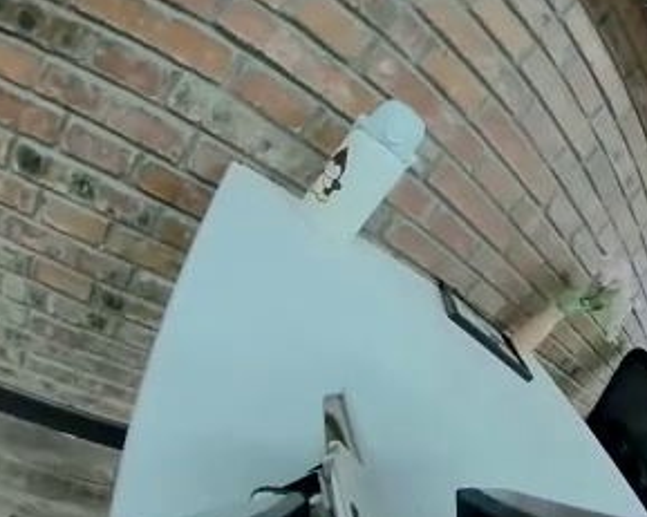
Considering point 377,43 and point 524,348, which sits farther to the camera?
point 524,348

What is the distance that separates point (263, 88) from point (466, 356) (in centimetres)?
44.2

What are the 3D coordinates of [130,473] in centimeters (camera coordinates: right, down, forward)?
(-7.5, 7.6, 10.4)

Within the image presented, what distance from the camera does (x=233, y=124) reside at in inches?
17.78

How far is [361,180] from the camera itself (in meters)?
0.40

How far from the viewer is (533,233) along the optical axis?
0.59 m

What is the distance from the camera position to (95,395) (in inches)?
24.76

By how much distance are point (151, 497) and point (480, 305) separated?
68.6cm

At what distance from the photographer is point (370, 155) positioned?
1.288 ft

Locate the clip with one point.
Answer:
(345, 484)

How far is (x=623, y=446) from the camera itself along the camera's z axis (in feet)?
2.30

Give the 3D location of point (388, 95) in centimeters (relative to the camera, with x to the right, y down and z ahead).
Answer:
(8.4, -23.0, 45.8)

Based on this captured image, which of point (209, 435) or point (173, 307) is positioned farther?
point (173, 307)

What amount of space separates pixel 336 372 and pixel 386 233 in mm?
363

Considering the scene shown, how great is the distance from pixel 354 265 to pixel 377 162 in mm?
127

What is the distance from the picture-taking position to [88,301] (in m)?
0.53

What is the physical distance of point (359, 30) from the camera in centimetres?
41.5

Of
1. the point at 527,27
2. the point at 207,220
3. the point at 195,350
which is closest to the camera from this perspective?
the point at 195,350
